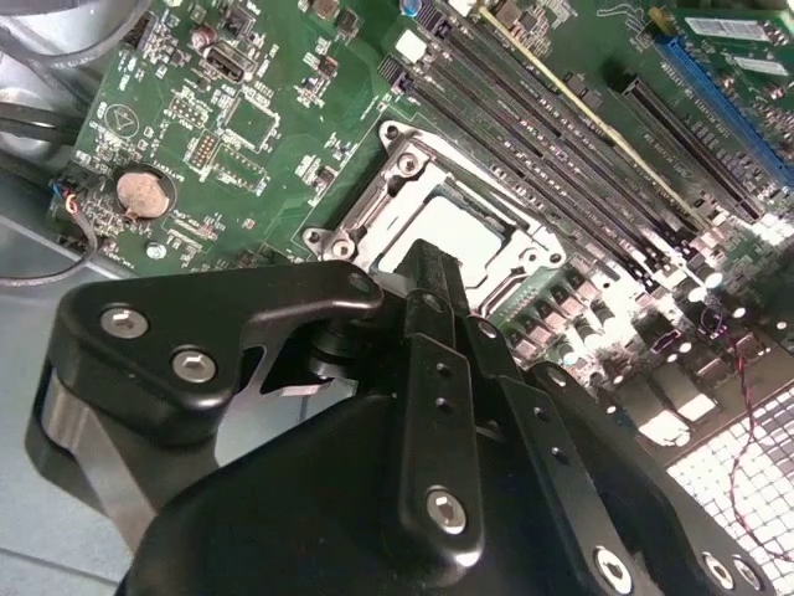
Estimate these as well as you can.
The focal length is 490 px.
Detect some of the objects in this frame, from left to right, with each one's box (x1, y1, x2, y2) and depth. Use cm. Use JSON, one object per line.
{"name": "gray cable", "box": [0, 0, 153, 68], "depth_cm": 18.9}
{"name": "gray cable", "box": [0, 211, 99, 288], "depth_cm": 18.9}
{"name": "gray cable", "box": [0, 101, 84, 132], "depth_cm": 19.4}
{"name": "gray cable", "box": [0, 117, 79, 145], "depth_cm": 19.6}
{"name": "gray cable", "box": [20, 61, 92, 113], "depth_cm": 19.7}
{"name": "green motherboard", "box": [58, 0, 794, 361], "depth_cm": 20.1}
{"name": "black RAM slot", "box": [623, 77, 764, 222], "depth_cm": 20.4}

